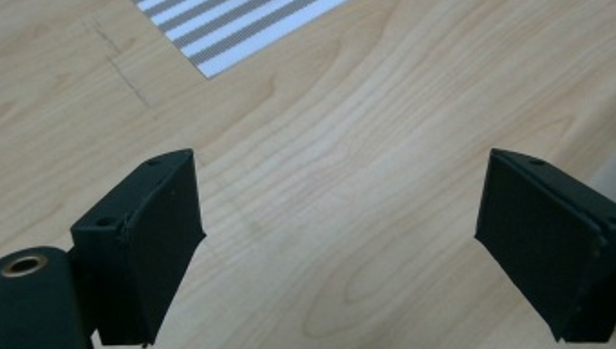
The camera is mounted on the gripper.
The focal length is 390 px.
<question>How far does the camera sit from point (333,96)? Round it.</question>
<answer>Approximately 23 centimeters.</answer>
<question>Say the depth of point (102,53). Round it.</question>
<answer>Roughly 27 centimeters from the viewpoint.</answer>
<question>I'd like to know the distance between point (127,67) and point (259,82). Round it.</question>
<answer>roughly 9 centimeters</answer>
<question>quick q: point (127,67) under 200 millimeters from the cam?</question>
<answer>No.</answer>
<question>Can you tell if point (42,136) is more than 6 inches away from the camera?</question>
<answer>Yes.</answer>
